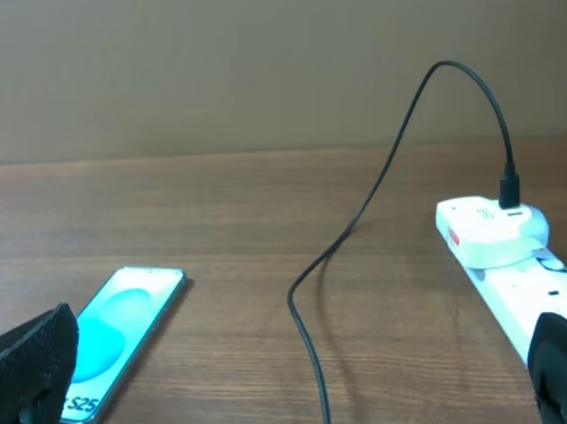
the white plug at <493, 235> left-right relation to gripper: Right
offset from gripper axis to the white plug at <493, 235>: Right 14 cm, down 12 cm
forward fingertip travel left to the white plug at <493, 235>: 22 cm
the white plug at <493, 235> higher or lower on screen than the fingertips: Higher
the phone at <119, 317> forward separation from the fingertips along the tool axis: 21 cm
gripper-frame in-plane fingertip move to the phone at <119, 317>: Left 14 cm, down 19 cm
